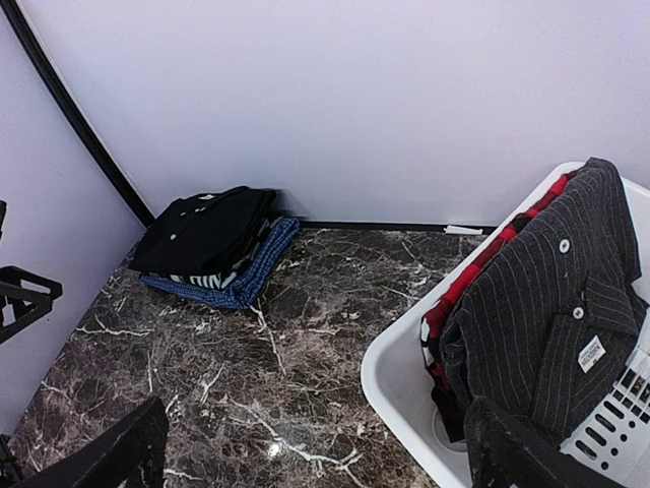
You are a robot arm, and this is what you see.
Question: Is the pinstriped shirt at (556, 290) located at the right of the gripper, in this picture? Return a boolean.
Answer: True

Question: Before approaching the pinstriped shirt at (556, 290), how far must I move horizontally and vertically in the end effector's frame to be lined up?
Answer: 20.8 cm right and 5.7 cm down

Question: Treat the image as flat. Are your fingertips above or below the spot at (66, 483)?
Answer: Above

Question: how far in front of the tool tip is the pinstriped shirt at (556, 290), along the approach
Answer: 14.9 cm

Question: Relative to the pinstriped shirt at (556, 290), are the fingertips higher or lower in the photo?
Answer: Lower

